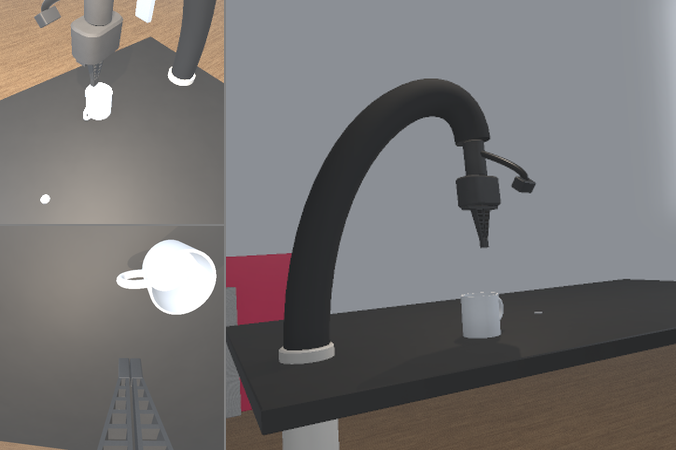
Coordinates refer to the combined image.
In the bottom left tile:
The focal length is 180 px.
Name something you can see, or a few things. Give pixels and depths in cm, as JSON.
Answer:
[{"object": "mug", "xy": [174, 277], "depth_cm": 26.0}]

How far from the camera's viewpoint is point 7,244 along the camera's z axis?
25.0 centimetres

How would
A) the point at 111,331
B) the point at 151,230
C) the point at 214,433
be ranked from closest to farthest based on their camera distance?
the point at 151,230 → the point at 111,331 → the point at 214,433

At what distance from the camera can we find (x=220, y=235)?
23.0 centimetres

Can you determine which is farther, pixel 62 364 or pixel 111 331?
pixel 62 364

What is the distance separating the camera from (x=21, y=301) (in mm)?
297

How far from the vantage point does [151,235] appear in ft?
0.772

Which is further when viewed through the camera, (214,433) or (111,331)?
(214,433)

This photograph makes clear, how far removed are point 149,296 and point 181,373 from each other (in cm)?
19.1

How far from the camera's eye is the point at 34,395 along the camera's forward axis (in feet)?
1.416

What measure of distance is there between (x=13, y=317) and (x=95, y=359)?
0.161m

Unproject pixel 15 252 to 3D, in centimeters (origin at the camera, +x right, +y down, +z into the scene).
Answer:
(-13.3, -11.8, 25.6)

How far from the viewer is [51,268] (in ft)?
0.872

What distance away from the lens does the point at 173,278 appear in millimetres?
261

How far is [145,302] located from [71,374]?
0.716 ft

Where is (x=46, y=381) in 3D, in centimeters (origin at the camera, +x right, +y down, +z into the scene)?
(-14.3, 9.5, 40.3)

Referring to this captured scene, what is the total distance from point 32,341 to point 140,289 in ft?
0.716

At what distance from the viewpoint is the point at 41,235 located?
243mm
